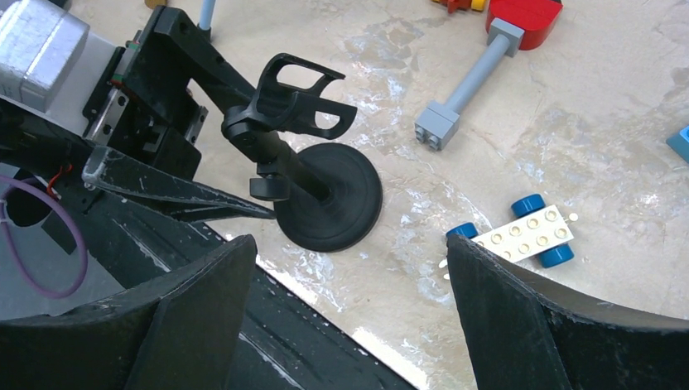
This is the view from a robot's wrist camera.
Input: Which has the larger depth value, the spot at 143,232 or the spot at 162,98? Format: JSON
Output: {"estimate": "spot at 143,232"}
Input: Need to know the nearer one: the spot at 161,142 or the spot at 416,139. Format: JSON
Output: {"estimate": "spot at 161,142"}
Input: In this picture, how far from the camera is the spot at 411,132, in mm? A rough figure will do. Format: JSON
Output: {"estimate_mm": 374}
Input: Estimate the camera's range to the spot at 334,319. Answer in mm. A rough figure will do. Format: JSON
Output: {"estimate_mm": 347}
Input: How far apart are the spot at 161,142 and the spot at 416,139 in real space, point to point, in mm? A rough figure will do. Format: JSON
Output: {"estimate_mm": 234}
